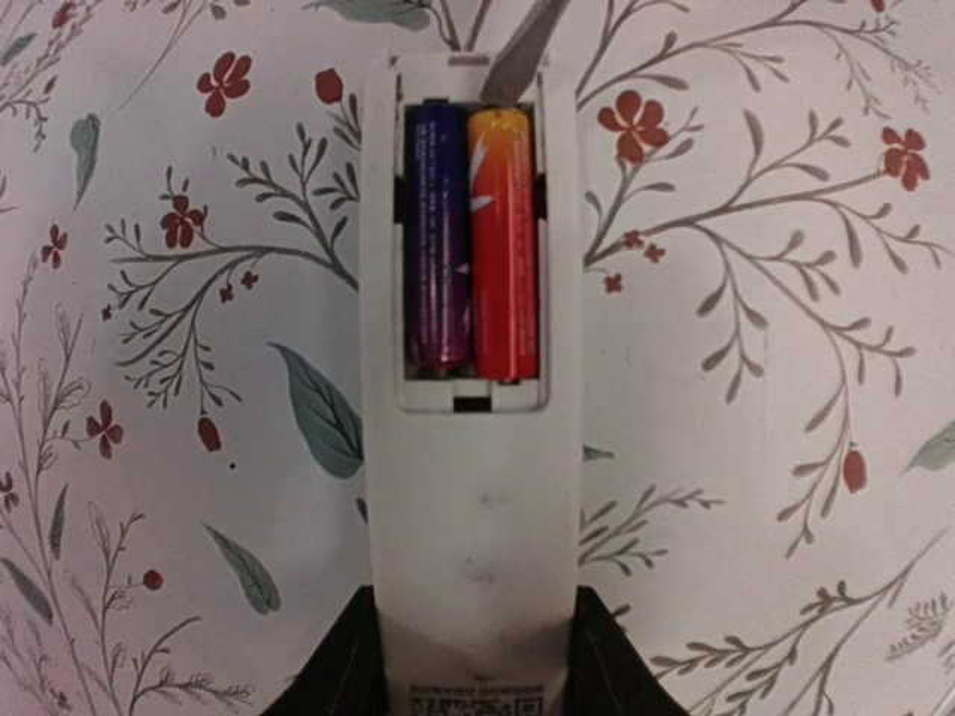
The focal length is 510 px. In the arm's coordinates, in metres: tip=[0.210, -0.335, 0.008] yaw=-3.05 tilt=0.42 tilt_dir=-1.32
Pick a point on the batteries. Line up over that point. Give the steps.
Batteries: pixel (472, 239)
Spot straight below the gripper: (475, 609)
Error right in the picture ~ 0.001 m
Error up in the picture ~ 0.069 m
Picture right, in the arm's axes = (cos(yaw), sin(yaw)) = (cos(-3.05), sin(-3.05)) = (-0.996, -0.091)
Picture up, in the arm's axes = (-sin(yaw), cos(yaw)) = (0.091, -0.996)
Move = error right * picture right + error up * picture up = 0.001 * (-0.996, -0.091) + 0.069 * (0.091, -0.996) = (0.005, -0.069) m
Target = tip + move = (0.210, -0.335) + (0.005, -0.069) = (0.215, -0.404) m
Length of the move = sqrt(0.005**2 + (-0.069)**2) = 0.069 m
Lined up to begin with (within 0.02 m)? 0.069 >= 0.02, so no
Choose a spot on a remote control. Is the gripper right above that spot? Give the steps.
Remote control: pixel (470, 507)
Spot straight below the gripper: (475, 609)
Error right in the picture ~ 0.000 m
Error up in the picture ~ 0.027 m
Picture right, in the arm's axes = (cos(yaw), sin(yaw)) = (cos(-3.05), sin(-3.05)) = (-0.996, -0.091)
Picture up, in the arm's axes = (-sin(yaw), cos(yaw)) = (0.091, -0.996)
Move = error right * picture right + error up * picture up = 0.000 * (-0.996, -0.091) + 0.027 * (0.091, -0.996) = (0.002, -0.027) m
Target = tip + move = (0.210, -0.335) + (0.002, -0.027) = (0.212, -0.362) m
Length of the move = sqrt(0.002**2 + (-0.027)**2) = 0.027 m
Lined up (within 0.02 m)? 0.027 >= 0.02, so no
